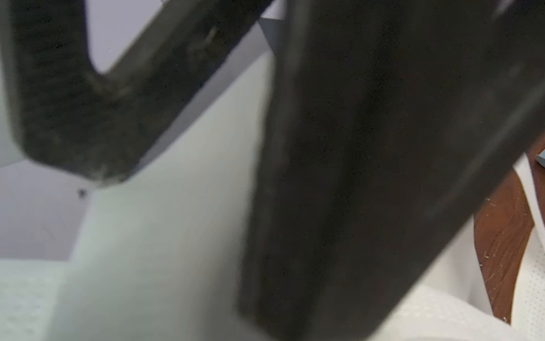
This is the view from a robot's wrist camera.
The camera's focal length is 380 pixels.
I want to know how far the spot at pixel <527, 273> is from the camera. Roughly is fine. 31 cm
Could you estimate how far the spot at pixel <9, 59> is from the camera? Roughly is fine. 7 cm
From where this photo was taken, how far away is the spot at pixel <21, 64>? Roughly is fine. 7 cm
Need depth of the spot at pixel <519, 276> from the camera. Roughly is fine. 31 cm
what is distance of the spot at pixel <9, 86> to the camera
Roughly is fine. 7 cm
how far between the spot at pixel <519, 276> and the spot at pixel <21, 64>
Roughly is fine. 38 cm
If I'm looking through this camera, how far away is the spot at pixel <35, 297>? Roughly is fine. 7 cm
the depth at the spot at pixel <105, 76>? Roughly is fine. 7 cm
